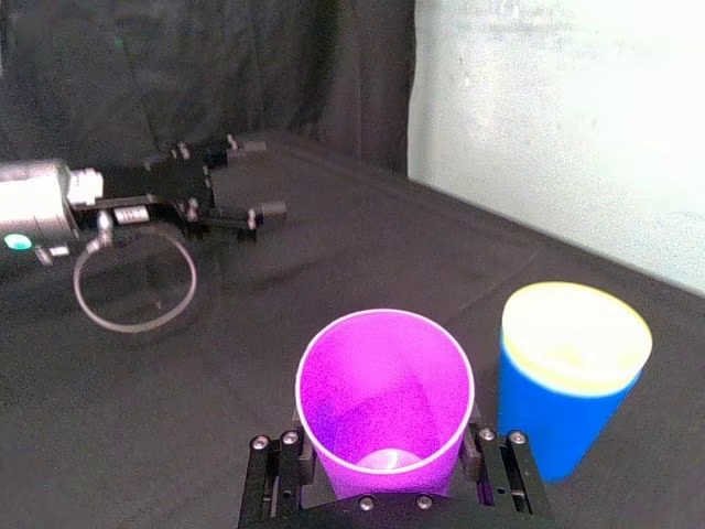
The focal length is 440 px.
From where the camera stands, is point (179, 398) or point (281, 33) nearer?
point (179, 398)

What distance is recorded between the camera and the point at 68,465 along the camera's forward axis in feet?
0.83

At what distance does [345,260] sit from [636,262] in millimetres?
490

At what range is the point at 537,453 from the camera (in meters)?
0.22

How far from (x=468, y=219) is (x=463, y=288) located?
5.22 inches

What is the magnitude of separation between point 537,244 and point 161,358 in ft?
1.19

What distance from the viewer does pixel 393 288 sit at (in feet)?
1.28

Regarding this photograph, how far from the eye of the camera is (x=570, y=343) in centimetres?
19.2

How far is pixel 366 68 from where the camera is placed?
0.79 m

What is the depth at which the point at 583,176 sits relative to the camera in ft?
2.20

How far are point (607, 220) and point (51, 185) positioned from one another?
2.307 ft

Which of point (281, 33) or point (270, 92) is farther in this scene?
point (270, 92)

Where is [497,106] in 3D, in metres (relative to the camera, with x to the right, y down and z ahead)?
(0.243, -0.285, 0.746)

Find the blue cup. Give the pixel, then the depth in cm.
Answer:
(562, 423), 19.7 cm

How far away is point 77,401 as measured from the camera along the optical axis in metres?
0.29

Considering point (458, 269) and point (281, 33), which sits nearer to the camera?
point (458, 269)

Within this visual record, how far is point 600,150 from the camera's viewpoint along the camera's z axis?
0.64 m

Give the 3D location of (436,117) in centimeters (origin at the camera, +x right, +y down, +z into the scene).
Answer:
(16.0, -30.9, 86.7)
